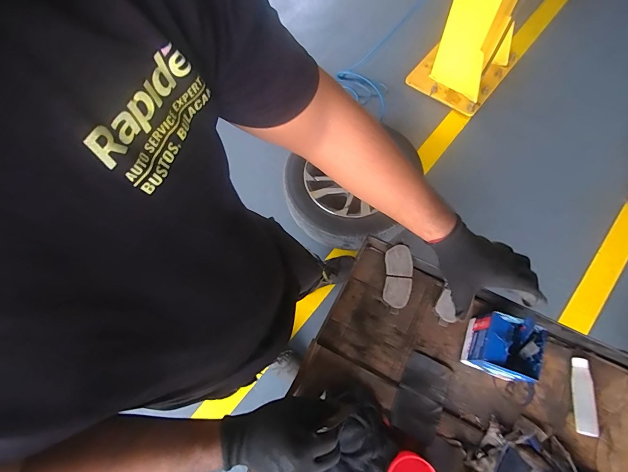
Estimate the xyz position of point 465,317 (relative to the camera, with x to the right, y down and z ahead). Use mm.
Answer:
(226, 123, 503)

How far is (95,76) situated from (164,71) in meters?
0.040

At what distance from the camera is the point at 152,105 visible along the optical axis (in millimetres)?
207

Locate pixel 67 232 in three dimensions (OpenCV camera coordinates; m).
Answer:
(-0.140, -0.002, 0.191)

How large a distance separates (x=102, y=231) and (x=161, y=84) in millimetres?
98

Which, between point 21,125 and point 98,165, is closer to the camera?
point 21,125

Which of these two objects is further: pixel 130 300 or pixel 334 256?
pixel 334 256

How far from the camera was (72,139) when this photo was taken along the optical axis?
181 millimetres

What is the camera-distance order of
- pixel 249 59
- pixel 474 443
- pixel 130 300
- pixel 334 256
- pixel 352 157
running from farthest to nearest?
pixel 334 256
pixel 474 443
pixel 352 157
pixel 249 59
pixel 130 300

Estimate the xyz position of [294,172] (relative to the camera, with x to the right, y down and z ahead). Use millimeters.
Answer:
(-83, -277, 1465)

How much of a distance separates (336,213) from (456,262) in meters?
0.919

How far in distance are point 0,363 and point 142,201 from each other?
11.6cm

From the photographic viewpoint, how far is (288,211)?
143.7cm

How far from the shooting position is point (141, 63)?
196 mm

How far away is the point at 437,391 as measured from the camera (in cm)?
52.3

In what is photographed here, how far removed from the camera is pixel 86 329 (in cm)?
21.9

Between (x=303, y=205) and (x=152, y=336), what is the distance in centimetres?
112.0

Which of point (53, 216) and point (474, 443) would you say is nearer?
point (53, 216)

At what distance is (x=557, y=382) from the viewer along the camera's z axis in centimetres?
53.1

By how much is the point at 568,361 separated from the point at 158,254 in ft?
2.051

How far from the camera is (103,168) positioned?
197 millimetres

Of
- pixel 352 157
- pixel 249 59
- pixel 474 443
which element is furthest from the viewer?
pixel 474 443

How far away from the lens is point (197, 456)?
1.238ft
